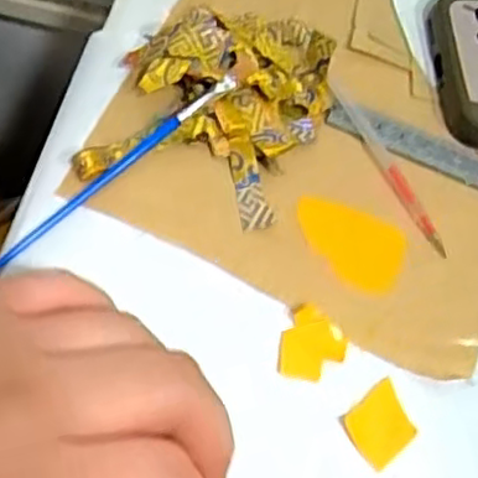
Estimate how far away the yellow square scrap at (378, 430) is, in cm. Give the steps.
Edge pixels: (355, 448), (402, 405)
Actual span ≈ 2.2 cm
Span in pixels = √((402 - 355)² + (448 - 405)²) = 64 px
Focal length ≈ 820 px
Depth = focal length · actual span / span in pixels = 820 · 2.2 / 64 = 28.2 cm
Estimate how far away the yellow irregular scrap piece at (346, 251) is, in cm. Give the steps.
Edge pixels: (297, 216), (404, 260)
Actual span ≈ 4.5 cm
Span in pixels = √((404 - 297)² + (260 - 216)²) = 116 px
Depth = focal length · actual span / span in pixels = 820 · 4.5 / 116 = 31.8 cm
